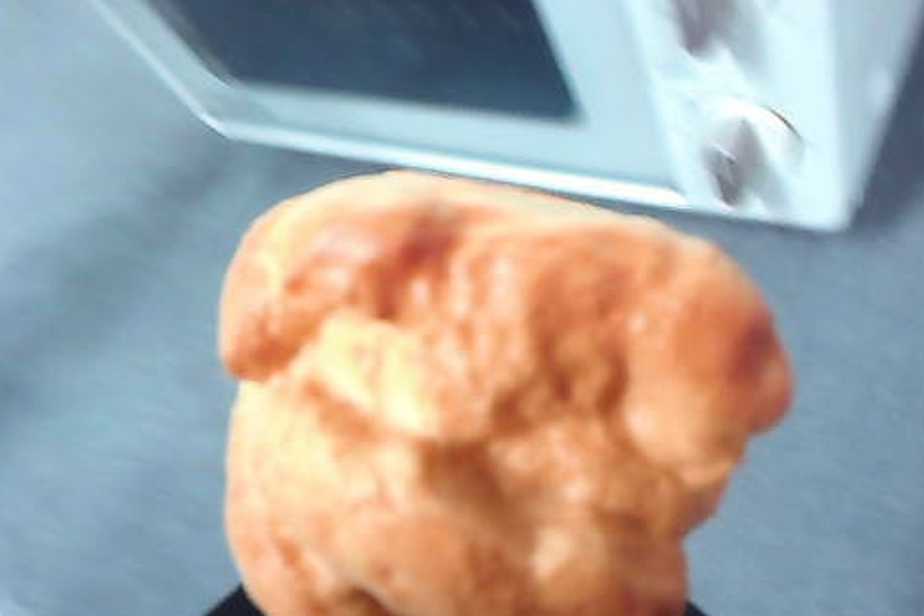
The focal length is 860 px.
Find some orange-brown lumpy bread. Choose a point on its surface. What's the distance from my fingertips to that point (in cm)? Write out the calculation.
Where the fingertips would meet: pixel (454, 539), depth ≈ 12.3 cm
Orange-brown lumpy bread: pixel (490, 433), depth ≈ 7.2 cm
Ahead = object depth - fingertip depth = 7.2 - 12.3 = -5.1 cm
Right of the fingertips ≈ 0.3 cm
Down from the fingertips ≈ -2.1 cm
Straight-line distance = sqrt(ahead^2 + right^2 + down^2) = sqrt((-5.1)^2 + 0.3^2 + (-2.1)^2) = 5.5 cm
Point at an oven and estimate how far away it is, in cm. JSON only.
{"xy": [586, 27], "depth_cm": 29.7}
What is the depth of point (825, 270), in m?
0.358
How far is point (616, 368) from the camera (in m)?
0.073
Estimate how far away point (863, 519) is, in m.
0.309
